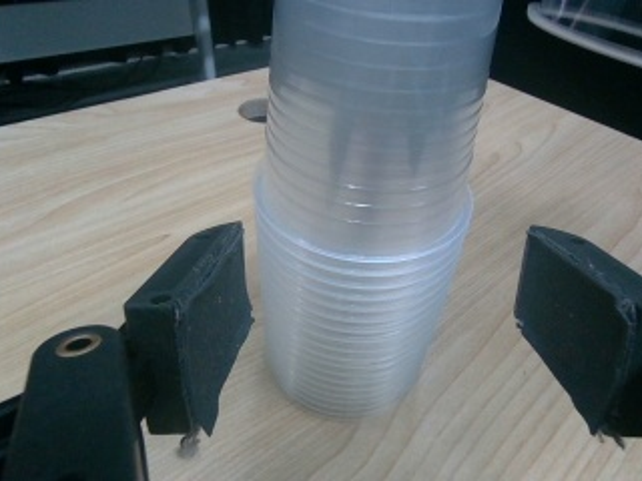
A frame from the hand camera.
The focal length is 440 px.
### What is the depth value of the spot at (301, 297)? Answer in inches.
about 5.3 inches

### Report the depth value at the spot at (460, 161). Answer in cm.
about 11.6 centimeters

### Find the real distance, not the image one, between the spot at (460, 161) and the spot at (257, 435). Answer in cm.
about 12.8 centimeters

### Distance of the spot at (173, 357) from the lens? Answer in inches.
about 2.7 inches

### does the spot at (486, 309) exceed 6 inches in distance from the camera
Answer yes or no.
yes

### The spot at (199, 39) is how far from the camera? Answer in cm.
about 158.3 centimeters

